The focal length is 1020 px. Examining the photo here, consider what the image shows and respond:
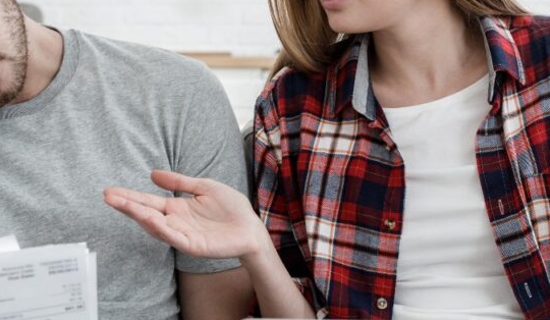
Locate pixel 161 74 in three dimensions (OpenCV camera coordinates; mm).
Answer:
(-172, -129, 1528)

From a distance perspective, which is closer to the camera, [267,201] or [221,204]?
[221,204]

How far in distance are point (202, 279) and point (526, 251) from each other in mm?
462

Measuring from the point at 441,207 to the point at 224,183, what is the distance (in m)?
0.32

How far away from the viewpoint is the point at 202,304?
1.50 m

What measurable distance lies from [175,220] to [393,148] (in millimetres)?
410

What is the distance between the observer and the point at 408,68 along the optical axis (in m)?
1.61

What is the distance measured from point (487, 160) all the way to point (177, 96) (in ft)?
1.51

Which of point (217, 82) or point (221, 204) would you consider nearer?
point (221, 204)

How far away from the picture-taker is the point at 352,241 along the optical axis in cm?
153

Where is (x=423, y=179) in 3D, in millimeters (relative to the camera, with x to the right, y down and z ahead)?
(220, 29, 1535)

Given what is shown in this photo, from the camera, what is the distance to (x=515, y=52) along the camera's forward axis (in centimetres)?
152

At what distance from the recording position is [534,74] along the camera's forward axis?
59.6 inches

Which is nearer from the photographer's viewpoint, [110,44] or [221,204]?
[221,204]

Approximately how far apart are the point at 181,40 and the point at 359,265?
356cm

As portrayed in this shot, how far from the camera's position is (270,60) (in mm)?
4207

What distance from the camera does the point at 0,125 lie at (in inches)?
58.1

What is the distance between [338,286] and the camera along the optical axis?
1531 millimetres

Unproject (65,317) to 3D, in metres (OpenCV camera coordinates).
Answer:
(-0.21, 0.16, 1.00)

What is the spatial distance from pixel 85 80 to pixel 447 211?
0.57m

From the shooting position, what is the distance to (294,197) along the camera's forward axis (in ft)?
5.20
